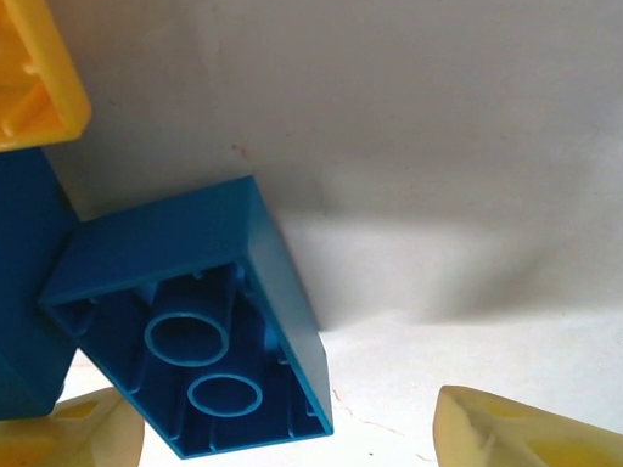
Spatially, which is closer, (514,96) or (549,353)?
(514,96)

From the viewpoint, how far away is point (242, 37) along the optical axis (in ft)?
0.219

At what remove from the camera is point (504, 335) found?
11.0 cm

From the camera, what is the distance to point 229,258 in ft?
0.202

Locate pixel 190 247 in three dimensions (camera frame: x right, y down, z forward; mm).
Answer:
(-17, 2, 65)

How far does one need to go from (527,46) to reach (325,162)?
0.111 feet

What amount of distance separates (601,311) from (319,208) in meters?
0.069

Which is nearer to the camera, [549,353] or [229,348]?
[229,348]

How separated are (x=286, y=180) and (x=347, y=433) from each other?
0.085 m

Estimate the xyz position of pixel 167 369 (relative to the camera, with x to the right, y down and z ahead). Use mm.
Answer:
(-27, 25, 87)

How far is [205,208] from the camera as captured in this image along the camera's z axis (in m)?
0.073

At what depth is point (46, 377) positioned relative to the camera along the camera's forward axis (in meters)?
0.066

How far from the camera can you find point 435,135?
78mm

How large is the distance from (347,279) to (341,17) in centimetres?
5.0

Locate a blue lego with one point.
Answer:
(202, 326)

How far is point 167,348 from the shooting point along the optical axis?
0.247 ft

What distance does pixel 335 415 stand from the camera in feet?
0.420
